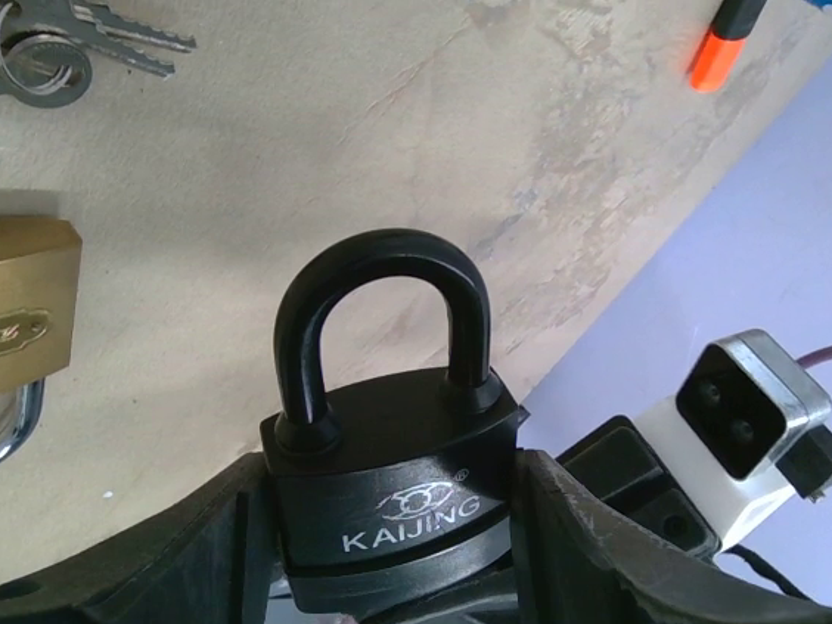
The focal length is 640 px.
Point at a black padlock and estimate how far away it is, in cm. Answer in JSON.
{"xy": [390, 450], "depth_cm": 12.3}
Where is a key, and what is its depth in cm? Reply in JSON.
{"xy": [52, 67], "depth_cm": 13.6}
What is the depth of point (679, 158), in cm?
48.3
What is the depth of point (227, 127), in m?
0.184
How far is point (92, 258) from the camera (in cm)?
18.7
